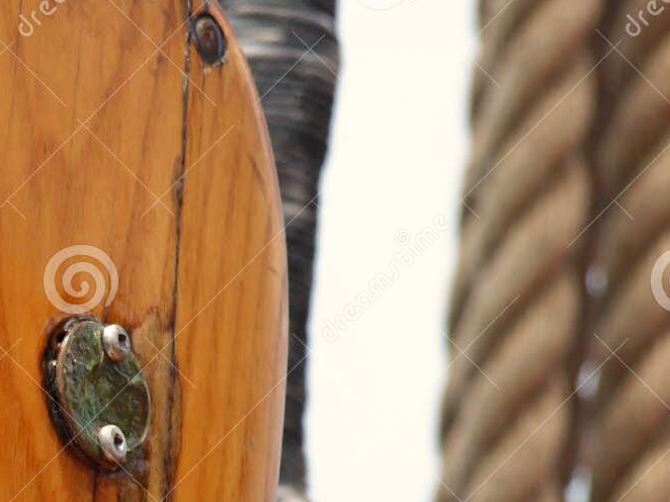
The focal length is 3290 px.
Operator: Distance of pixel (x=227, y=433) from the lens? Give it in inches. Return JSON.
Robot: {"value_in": 33.8}
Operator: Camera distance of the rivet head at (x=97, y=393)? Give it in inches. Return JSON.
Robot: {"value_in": 31.7}
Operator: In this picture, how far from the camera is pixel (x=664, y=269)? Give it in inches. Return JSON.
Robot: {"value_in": 36.1}
